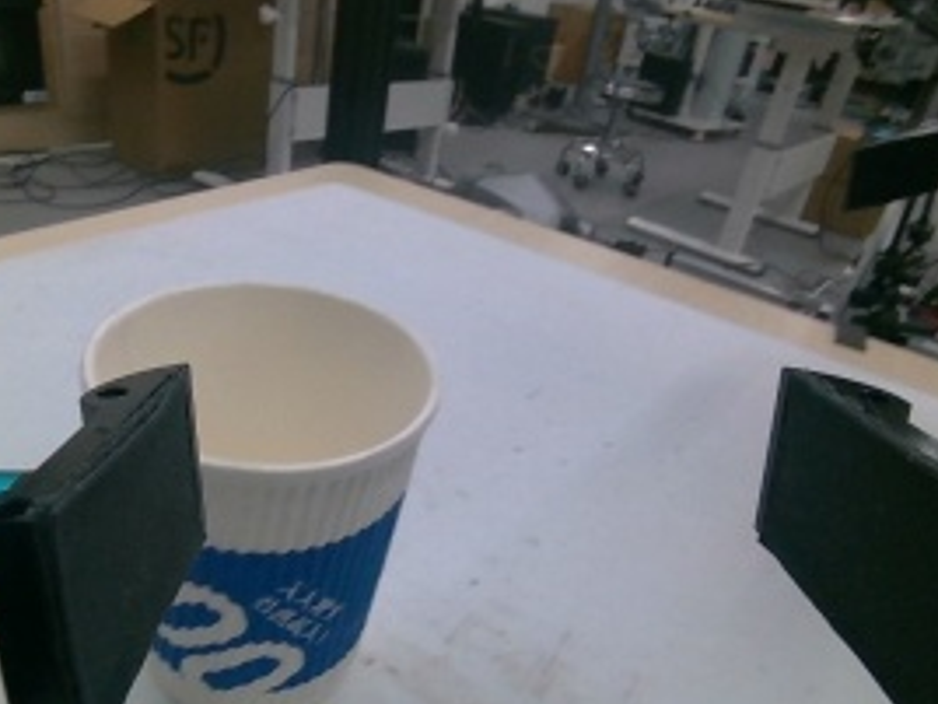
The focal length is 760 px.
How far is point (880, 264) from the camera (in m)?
1.561
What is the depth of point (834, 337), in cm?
48.8
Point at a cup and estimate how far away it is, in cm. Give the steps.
Position in the image: (313, 376)
Endpoints: (238, 284), (332, 690)
Apparent size = √((332 − 238)² + (690 − 284)²) = 417 px
Actual size ≈ 10.8 cm
Depth = focal length × actual size / apparent size = 760 × 10.8 / 417 = 19.7 cm
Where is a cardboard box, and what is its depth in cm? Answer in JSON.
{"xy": [187, 43], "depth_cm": 229.3}
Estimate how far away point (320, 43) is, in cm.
221.5
